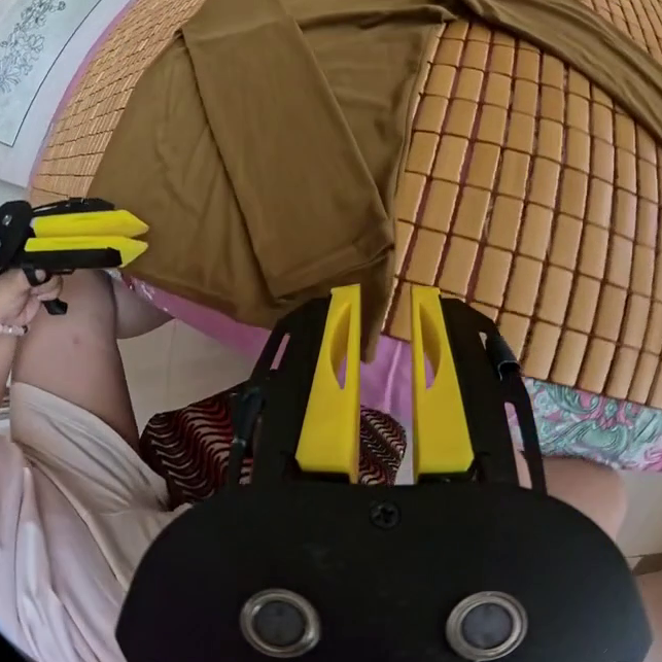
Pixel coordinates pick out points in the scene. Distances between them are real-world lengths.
Measured point to point, pixel x=525, y=200 and pixel x=565, y=390 are 156 mm apart.
The camera depth at pixel x=491, y=165 is 179 mm.
From the camera's viewpoint, the farther of pixel x=189, y=106 and pixel x=383, y=334 is pixel x=189, y=106.
Seen from the camera, of pixel x=195, y=202 and pixel x=352, y=130 the further one is pixel x=195, y=202.
The camera sees pixel x=525, y=200 at a depth of 173 mm.
As the crow flies, pixel x=195, y=202 to pixel x=352, y=130 is 186 mm.
